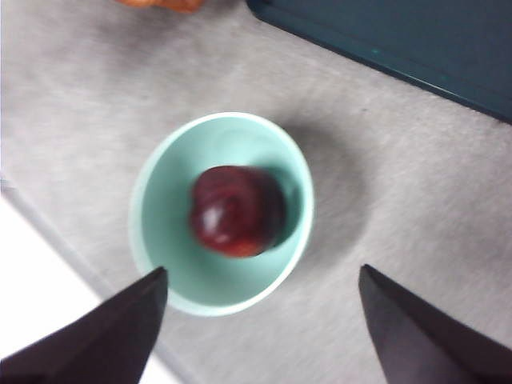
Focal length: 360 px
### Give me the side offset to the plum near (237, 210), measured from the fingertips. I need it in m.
0.015 metres to the left

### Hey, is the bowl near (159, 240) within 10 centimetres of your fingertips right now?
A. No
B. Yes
A

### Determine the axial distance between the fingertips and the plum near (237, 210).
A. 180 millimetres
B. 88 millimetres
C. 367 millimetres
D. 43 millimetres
B

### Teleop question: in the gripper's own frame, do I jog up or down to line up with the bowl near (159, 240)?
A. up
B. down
B

